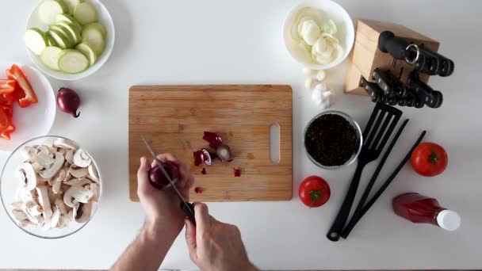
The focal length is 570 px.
From the viewpoint of this photo, the black kitchen utensil @ [366, 155] is 4.2 ft away.
From where the picture was taken, the red bell pepper slice @ [22, 85] is about 4.1 ft away.
The estimated depth of the wooden knife block from the camera is 3.6 ft.
The glass bowl @ [354, 127] appears at a camera distance of 4.1 ft.
The kitchen knife @ [183, 202] appears at a camera distance of 3.8 ft.
From the viewpoint of this photo, the red sauce bottle is 3.9 ft away.
Pixel [468, 171] lies at roughly 4.3 ft from the camera.
The direct distance between the wooden knife block @ [376, 57] and the glass bowl @ [354, 127] works out to 0.6 ft.
